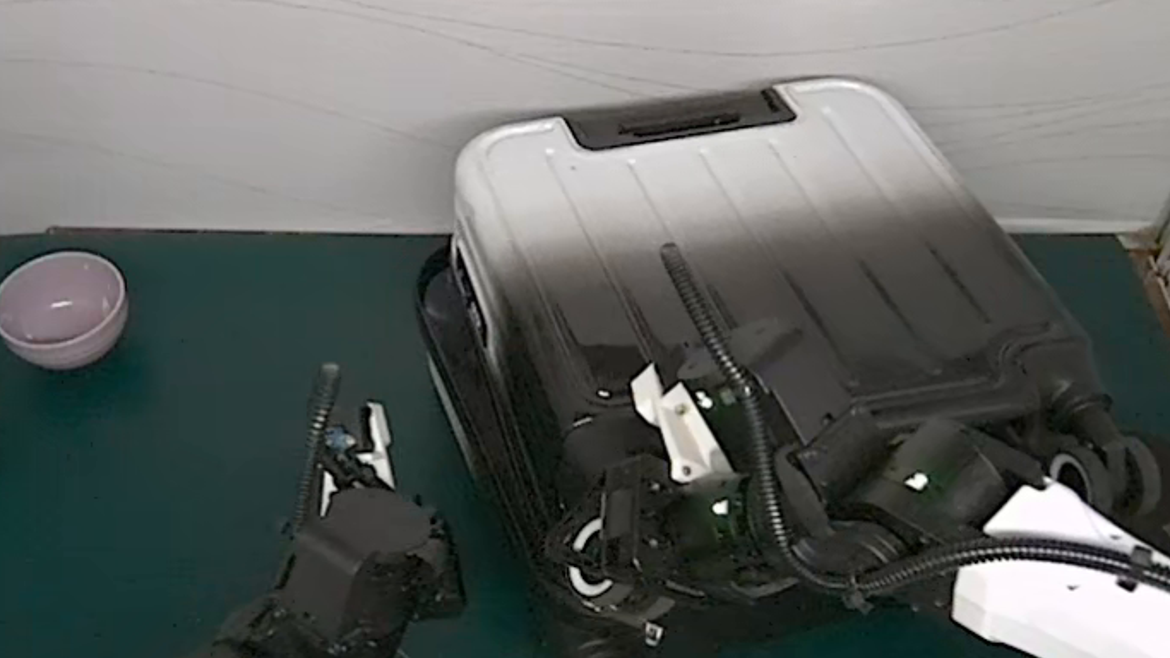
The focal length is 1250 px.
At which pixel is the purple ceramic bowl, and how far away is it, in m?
(55, 309), 1.140 m
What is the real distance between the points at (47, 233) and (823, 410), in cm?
92.1
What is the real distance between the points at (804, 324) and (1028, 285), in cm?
17.3
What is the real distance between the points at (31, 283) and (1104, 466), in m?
0.884
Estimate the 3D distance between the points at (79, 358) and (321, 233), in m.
0.262
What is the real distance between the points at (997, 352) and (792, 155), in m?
0.248
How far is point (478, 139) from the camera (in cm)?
99.9
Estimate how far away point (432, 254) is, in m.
1.074
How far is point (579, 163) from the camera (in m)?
0.991
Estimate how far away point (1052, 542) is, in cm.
53.2
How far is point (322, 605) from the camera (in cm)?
64.5
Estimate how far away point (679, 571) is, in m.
0.684
